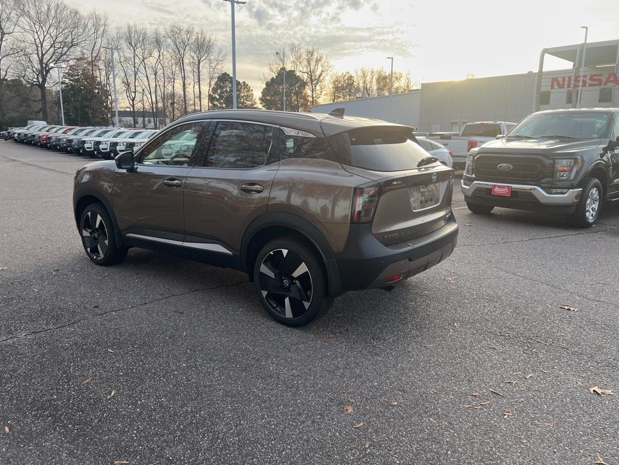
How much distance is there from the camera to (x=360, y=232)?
341 cm

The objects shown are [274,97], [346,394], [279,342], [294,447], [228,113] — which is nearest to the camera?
[294,447]

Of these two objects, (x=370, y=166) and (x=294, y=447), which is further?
(x=370, y=166)

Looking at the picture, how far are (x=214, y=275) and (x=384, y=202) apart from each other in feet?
8.06

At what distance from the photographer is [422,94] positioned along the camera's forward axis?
44.9m

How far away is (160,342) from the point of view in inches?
140

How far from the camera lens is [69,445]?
95.2 inches

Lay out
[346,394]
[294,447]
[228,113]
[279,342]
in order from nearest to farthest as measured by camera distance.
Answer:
[294,447] < [346,394] < [279,342] < [228,113]

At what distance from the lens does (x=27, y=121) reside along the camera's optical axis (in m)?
71.3

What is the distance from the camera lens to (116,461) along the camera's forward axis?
232 cm

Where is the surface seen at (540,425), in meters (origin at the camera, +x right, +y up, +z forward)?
(1.29, -1.07, 2.61)

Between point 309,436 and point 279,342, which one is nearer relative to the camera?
point 309,436

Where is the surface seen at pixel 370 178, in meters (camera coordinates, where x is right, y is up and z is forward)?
(0.45, 0.40, 3.43)

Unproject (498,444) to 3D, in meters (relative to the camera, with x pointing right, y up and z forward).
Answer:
(0.99, -1.10, 2.45)

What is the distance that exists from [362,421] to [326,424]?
0.70ft

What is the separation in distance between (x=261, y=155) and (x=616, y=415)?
3047 millimetres

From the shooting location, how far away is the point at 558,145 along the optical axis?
7703 mm

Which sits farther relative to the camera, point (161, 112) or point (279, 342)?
point (161, 112)

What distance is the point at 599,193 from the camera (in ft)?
26.2

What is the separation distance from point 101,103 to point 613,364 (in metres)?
75.5

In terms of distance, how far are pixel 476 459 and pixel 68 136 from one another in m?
34.0

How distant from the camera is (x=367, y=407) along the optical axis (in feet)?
9.09

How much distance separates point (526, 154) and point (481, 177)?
0.88 metres
